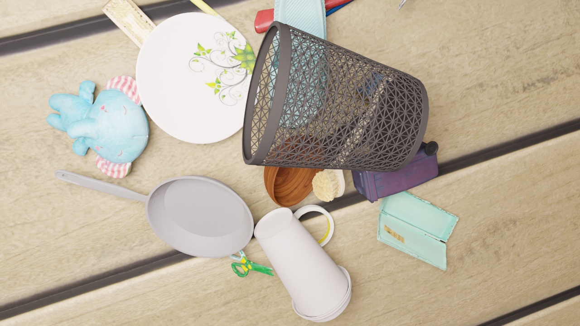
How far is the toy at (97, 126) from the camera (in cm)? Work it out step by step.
Opposite edges: (46, 121), (147, 121)
Actual size ≈ 17.3 cm
Size in the image = 147 - 46 = 101 px
Focal length ≈ 420 px
Distance = focal length · actual size / size in the image = 420 · 17.3 / 101 = 71.9 cm
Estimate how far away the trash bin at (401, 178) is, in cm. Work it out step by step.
Opposite edges: (353, 184), (437, 150)
Actual size ≈ 18.5 cm
Size in the image = √((437 - 353)² + (184 - 150)²) = 91 px
Distance = focal length · actual size / size in the image = 420 · 18.5 / 91 = 85.4 cm
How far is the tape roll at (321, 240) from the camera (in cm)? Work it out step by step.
Opposite edges: (301, 207), (329, 240)
Actual size ≈ 9.2 cm
Size in the image = √((329 - 301)² + (240 - 207)²) = 43 px
Distance = focal length · actual size / size in the image = 420 · 9.2 / 43 = 89.9 cm
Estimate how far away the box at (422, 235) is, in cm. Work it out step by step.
Opposite edges: (378, 209), (447, 241)
Actual size ≈ 16.6 cm
Size in the image = √((447 - 378)² + (241 - 209)²) = 76 px
Distance = focal length · actual size / size in the image = 420 · 16.6 / 76 = 91.7 cm
